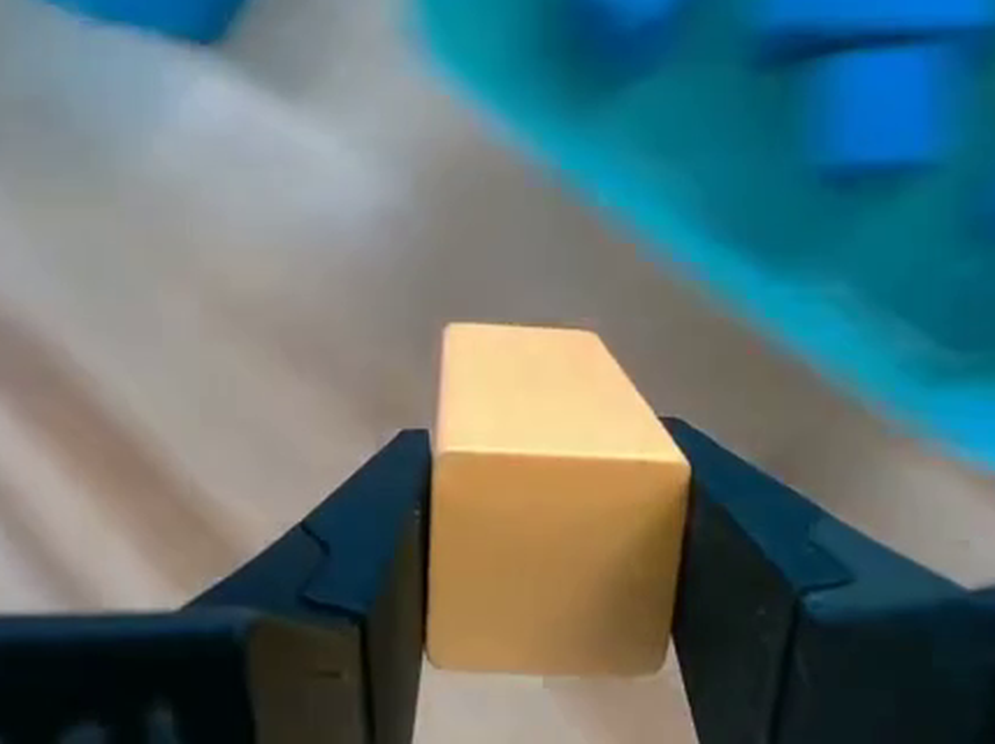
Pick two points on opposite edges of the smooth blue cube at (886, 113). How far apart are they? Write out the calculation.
Actual span ~ 3.1 cm
Opposite edges: (882, 47), (891, 169)
Span in pixels = sqrt((891 - 882)**2 + (169 - 47)**2) = 122 px
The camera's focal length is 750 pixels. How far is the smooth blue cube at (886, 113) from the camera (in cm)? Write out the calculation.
Depth = focal length * actual span / span in pixels = 750 * 3.1 / 122 = 19.1 cm
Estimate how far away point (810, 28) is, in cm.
20.0
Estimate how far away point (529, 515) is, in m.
0.081
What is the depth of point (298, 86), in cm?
29.2
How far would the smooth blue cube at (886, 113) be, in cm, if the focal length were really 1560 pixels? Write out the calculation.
Depth = focal length * actual span / span in pixels = 1560 * 3.1 / 122 = 39.6 cm
